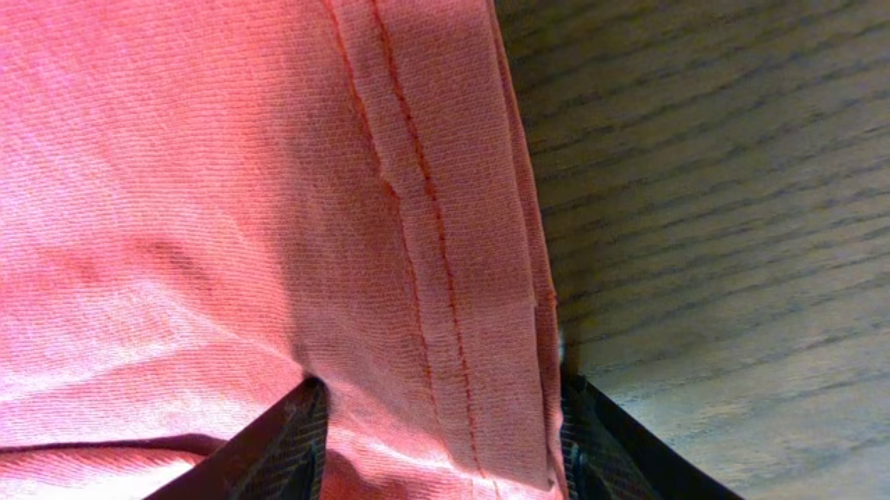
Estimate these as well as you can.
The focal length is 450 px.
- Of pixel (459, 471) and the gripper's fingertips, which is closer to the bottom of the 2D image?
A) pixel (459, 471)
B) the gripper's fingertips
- A
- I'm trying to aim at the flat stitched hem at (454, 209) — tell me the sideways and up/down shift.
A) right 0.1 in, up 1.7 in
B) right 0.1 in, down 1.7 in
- A
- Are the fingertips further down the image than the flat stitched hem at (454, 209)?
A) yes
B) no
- A
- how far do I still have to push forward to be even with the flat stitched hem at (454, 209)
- 0.3 in
